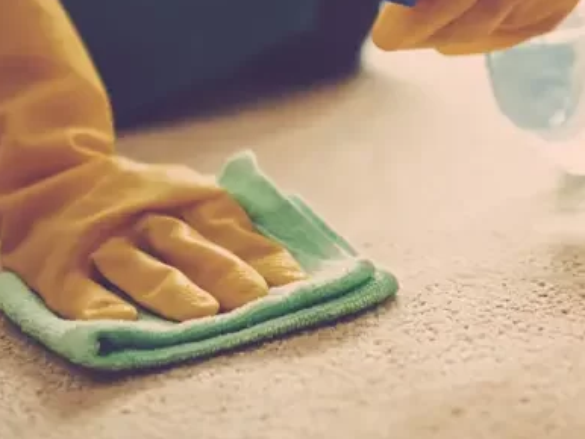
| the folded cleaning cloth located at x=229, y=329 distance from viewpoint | 39.7 inches |
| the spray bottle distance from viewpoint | 46.8 inches |
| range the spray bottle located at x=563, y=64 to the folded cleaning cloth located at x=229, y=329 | 11.1 inches |
